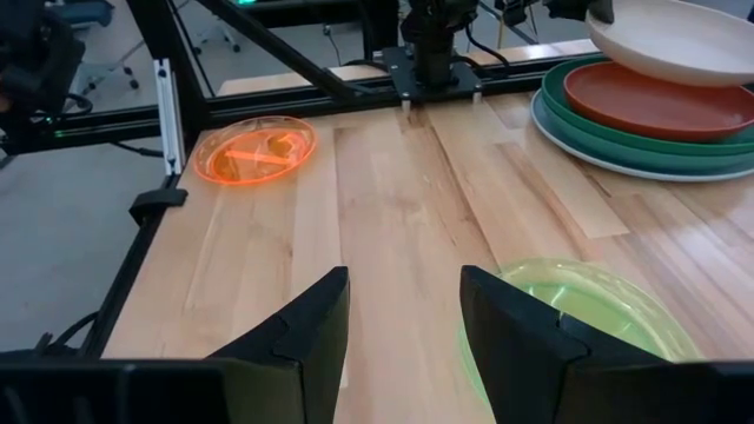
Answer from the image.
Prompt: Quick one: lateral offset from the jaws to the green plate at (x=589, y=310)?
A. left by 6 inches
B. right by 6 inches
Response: B. right by 6 inches

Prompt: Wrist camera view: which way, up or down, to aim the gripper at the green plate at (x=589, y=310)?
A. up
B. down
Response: B. down

